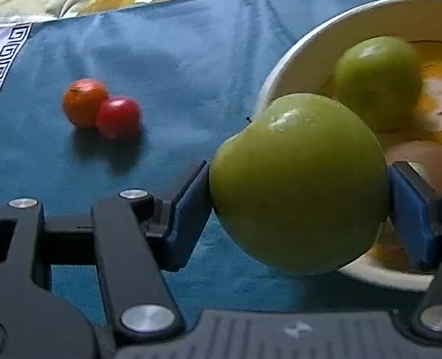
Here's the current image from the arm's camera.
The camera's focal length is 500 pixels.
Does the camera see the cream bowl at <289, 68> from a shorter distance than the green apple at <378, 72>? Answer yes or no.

no

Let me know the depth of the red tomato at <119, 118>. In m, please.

0.343 m

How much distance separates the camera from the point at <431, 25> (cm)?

30.5 cm

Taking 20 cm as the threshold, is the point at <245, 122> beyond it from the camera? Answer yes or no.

yes

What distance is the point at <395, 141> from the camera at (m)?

0.286 m

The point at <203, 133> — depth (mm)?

339 mm

